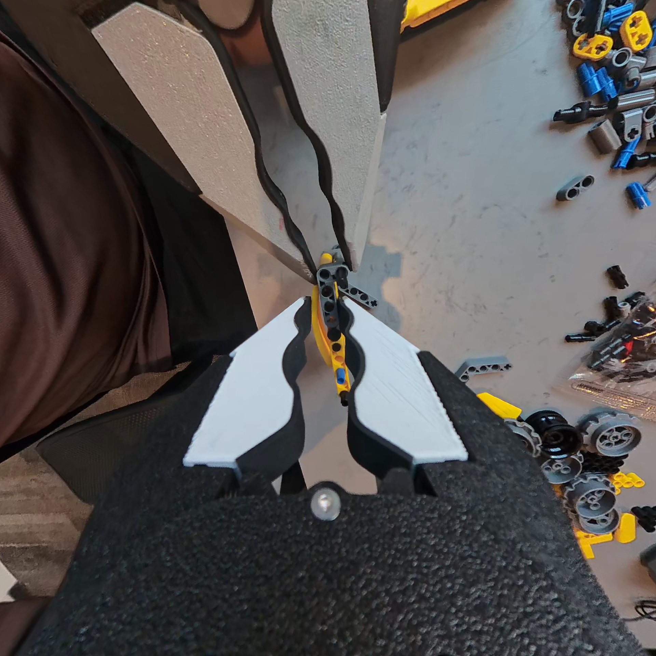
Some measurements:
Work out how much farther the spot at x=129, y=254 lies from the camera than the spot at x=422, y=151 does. 97mm.
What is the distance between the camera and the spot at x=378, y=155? 99mm.
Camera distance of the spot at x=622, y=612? 301mm.
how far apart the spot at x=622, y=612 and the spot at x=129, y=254 635mm.
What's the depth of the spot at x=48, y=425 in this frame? 321mm.
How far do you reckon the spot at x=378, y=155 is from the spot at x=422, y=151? 84mm.
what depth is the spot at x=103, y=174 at 238mm.
